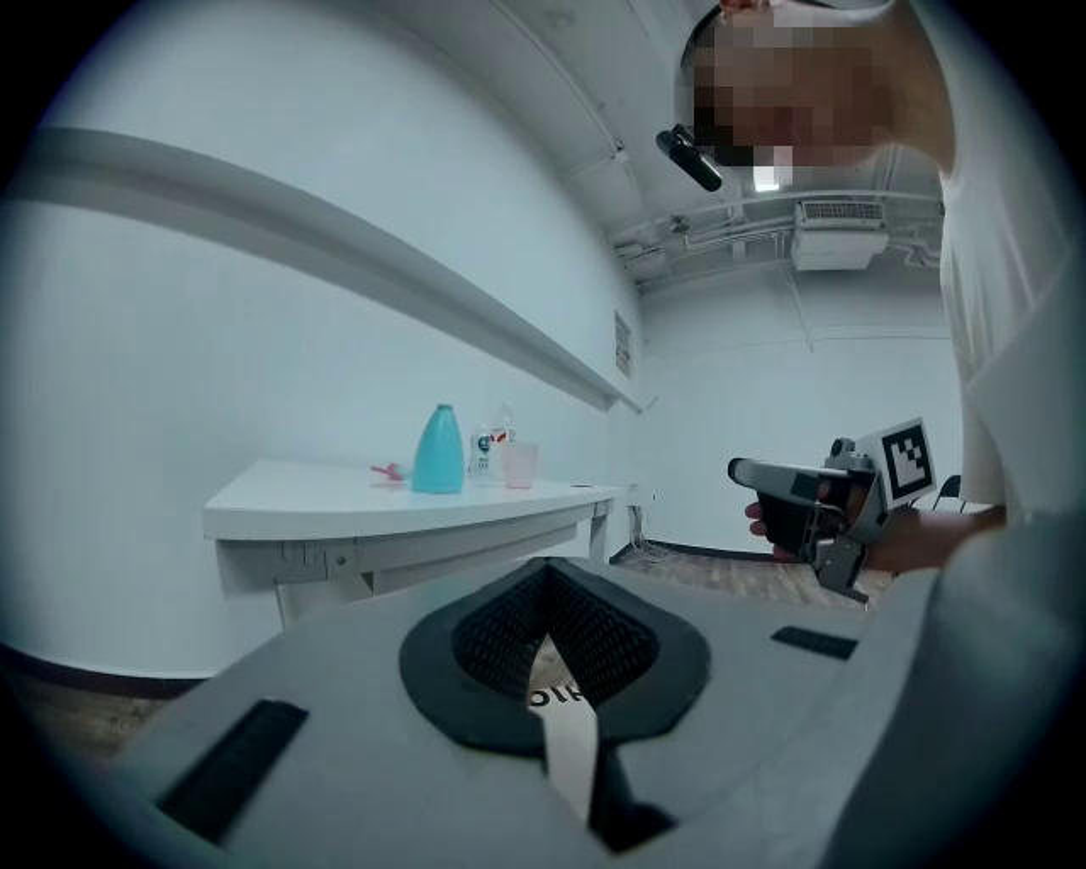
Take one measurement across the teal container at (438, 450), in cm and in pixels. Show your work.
True size ≈ 6.9 cm
Opposite edges: (418, 448), (462, 448)
Size in pixels = 462 - 418 = 44 px
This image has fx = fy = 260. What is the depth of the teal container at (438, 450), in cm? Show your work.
Distance = focal length × true size / size in pixels = 260 × 6.9 / 44 = 40.8 cm
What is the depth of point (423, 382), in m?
0.927
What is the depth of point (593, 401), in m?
2.050
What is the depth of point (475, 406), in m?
1.133
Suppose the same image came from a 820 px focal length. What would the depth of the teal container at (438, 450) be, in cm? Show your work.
Distance = focal length × true size / size in pixels = 820 × 6.9 / 44 = 128.6 cm
